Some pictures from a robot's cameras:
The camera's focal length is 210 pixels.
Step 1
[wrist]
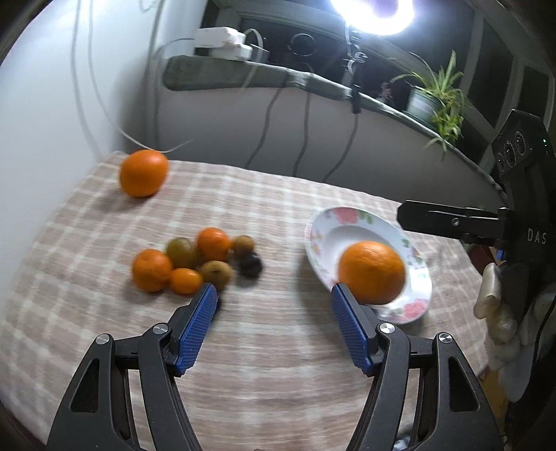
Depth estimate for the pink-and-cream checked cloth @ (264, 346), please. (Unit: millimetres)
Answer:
159
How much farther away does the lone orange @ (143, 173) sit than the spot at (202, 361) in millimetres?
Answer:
93
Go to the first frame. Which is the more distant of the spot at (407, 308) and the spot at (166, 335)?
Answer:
spot at (407, 308)
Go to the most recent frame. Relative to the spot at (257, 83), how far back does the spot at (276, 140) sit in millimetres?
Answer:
92
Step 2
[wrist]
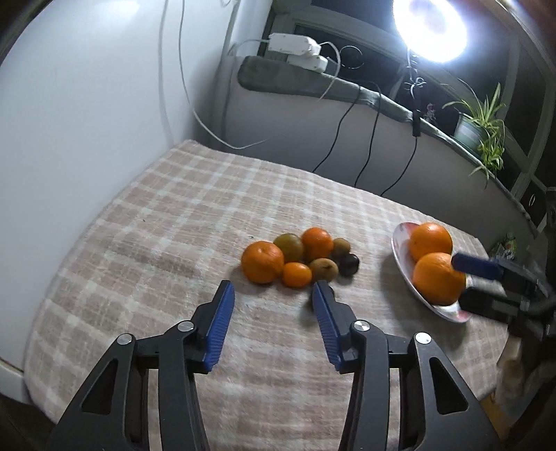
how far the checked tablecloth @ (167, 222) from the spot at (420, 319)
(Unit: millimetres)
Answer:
316
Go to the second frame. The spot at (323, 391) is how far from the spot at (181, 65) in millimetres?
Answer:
465
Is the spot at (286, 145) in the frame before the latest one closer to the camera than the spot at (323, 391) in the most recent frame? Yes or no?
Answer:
no
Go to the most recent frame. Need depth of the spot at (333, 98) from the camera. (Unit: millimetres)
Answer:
404
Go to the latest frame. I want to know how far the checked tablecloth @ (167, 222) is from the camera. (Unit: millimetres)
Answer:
220
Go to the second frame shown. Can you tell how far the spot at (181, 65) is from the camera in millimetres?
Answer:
255
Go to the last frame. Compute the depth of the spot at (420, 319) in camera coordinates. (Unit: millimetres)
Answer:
195
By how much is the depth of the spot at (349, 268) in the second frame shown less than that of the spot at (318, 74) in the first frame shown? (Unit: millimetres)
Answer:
229
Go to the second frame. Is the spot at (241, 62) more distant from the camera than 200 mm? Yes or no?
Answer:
yes
